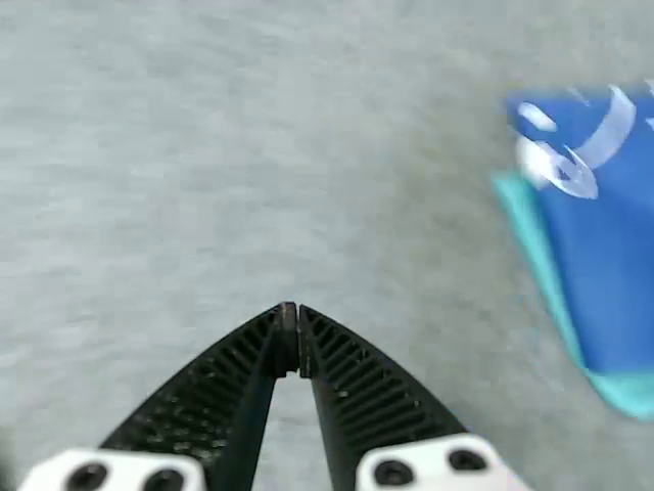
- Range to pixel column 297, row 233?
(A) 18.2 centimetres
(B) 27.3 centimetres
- B
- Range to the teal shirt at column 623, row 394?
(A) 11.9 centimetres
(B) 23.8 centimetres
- B
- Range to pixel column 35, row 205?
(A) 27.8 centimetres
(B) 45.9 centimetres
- A
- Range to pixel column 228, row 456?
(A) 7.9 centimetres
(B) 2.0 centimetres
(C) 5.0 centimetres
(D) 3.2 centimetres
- A
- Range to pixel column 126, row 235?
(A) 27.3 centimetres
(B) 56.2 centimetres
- A
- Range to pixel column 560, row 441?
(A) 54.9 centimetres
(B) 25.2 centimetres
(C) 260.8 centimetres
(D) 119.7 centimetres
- B
